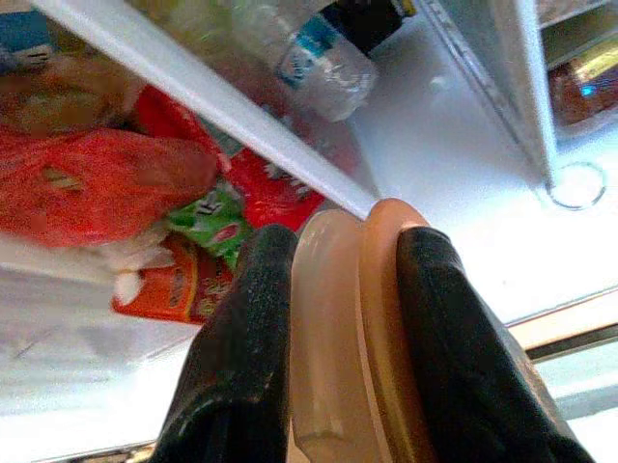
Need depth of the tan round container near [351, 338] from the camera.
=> It's 0.071 metres away.
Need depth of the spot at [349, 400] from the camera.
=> It's 0.066 metres away.
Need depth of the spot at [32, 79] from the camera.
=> It's 0.278 metres away.
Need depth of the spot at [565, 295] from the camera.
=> It's 0.383 metres away.
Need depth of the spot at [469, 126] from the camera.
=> It's 0.456 metres away.
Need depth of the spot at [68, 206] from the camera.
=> It's 0.294 metres away.
